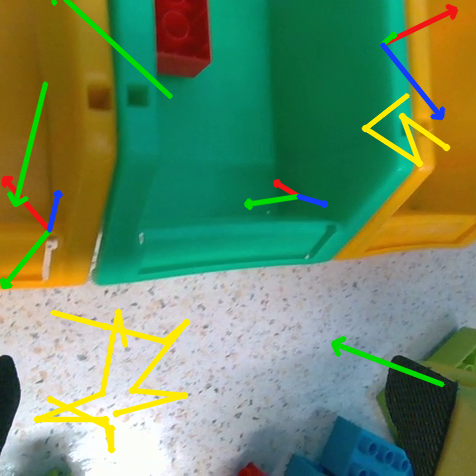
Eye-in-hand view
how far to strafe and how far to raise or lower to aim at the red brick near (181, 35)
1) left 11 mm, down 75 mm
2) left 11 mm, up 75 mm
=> 2
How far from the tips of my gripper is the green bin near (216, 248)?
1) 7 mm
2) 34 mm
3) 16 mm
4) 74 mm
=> 4
